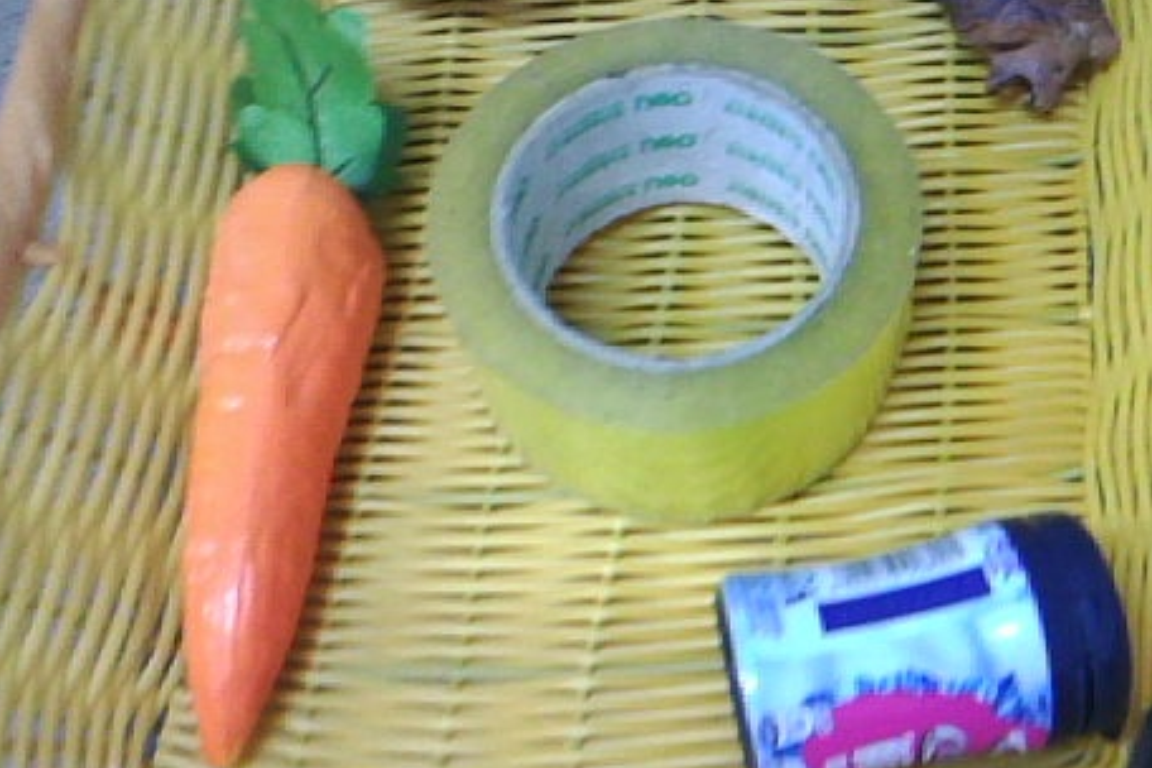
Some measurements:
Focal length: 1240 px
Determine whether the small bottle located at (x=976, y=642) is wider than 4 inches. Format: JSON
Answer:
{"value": false}
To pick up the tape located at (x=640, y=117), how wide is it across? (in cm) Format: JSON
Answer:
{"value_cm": 11}
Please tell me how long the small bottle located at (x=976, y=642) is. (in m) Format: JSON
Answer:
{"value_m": 0.08}
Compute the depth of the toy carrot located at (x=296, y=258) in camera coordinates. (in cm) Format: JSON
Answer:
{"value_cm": 30}
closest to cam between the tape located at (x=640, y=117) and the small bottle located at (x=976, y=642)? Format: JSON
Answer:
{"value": "small bottle"}
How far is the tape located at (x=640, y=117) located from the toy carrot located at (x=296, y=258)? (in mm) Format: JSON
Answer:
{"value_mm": 89}
